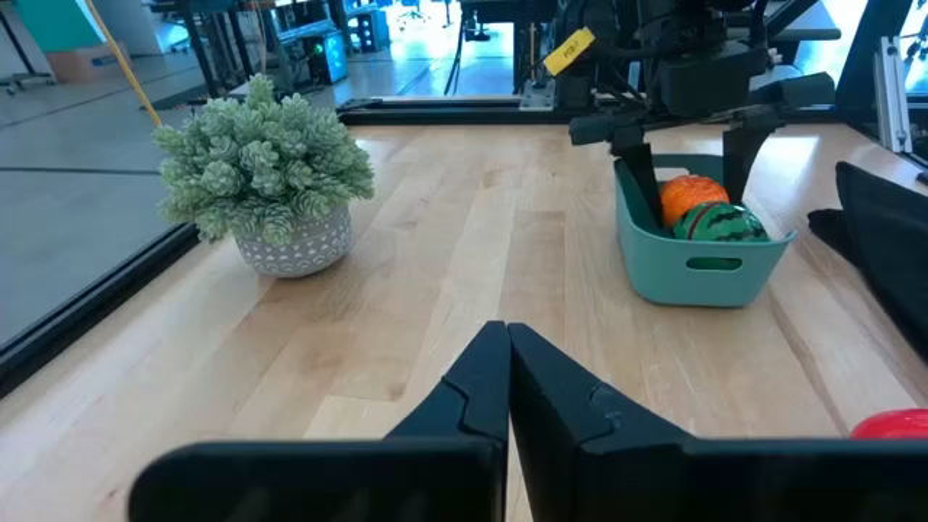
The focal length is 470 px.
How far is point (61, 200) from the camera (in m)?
2.769
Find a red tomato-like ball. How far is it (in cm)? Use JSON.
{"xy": [904, 422], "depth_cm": 20.1}
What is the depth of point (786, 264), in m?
0.372
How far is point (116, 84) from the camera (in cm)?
527.0
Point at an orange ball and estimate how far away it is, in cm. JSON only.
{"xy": [688, 190], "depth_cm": 36.8}
